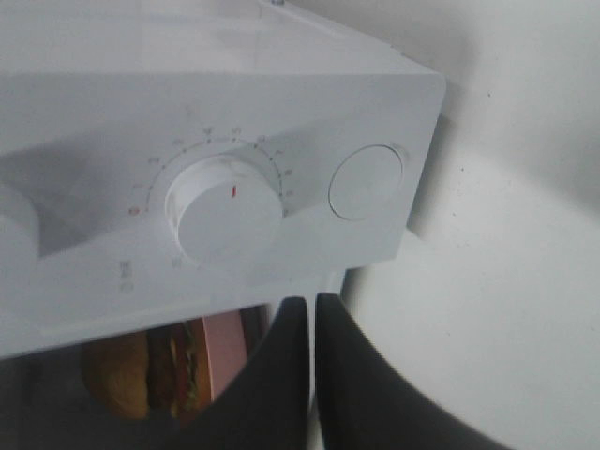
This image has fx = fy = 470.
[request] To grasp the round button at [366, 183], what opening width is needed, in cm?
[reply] approximately 3.5 cm
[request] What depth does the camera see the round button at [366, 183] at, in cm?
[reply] approximately 19.3 cm
